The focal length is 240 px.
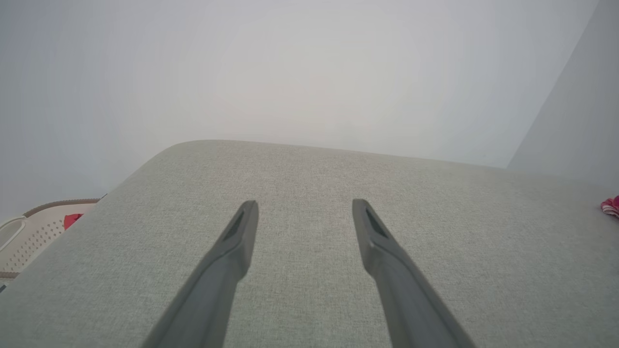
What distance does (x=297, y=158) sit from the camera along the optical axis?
42.2cm

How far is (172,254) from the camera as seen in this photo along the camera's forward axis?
241 mm

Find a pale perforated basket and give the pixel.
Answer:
(34, 232)

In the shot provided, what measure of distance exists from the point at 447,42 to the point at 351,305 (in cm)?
62.7

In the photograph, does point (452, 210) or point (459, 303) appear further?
point (452, 210)

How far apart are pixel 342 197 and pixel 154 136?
1.996 ft

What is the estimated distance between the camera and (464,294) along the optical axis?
22.1cm

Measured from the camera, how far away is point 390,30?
1.768 feet

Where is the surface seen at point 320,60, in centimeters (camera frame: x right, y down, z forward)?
(3.4, -25.9, 57.4)

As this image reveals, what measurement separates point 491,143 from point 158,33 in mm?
969

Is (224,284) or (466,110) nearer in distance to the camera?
(224,284)

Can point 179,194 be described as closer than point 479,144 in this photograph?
Yes

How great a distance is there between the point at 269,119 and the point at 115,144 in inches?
18.26

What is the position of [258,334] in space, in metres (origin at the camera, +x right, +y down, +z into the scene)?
(-0.039, 0.138, 0.188)

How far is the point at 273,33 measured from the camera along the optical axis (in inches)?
21.18

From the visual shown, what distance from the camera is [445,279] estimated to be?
23.1 cm

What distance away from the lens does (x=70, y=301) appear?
195 mm

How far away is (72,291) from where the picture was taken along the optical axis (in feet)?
0.662
